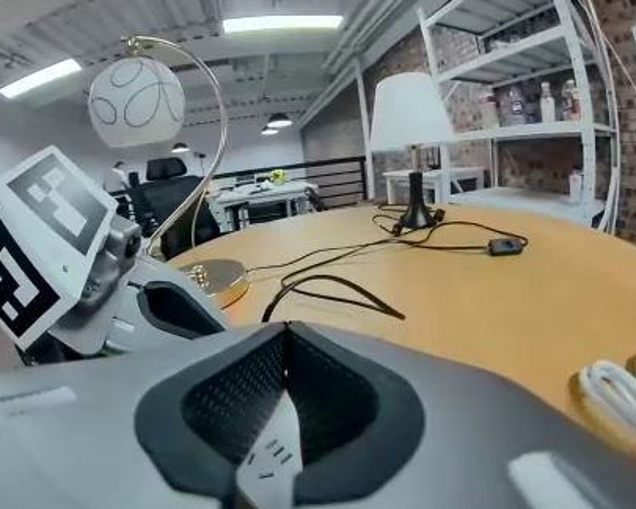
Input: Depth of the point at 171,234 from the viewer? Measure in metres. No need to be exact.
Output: The point at 171,234 sits about 1.42 m away.
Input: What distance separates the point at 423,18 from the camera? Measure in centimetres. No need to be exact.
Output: Depth: 98 cm.
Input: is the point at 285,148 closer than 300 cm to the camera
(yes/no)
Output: no
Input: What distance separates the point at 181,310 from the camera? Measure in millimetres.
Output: It's roughly 171 mm from the lens.
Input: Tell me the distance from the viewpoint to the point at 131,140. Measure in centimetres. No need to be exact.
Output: That's 21 cm.
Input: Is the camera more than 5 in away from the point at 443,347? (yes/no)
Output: yes
